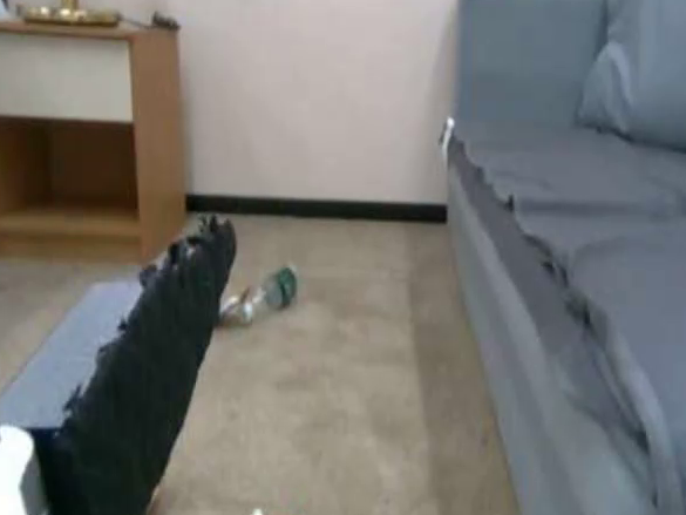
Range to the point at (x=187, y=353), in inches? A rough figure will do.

Approximately 4 in.

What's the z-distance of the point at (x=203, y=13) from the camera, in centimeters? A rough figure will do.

Approximately 180 cm.

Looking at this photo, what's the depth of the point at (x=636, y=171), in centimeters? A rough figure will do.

Approximately 100 cm.

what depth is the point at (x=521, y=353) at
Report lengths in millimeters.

Approximately 708 mm.

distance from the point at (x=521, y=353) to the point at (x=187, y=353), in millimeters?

Approximately 664 mm.

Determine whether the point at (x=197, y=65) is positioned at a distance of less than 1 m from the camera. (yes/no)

No.

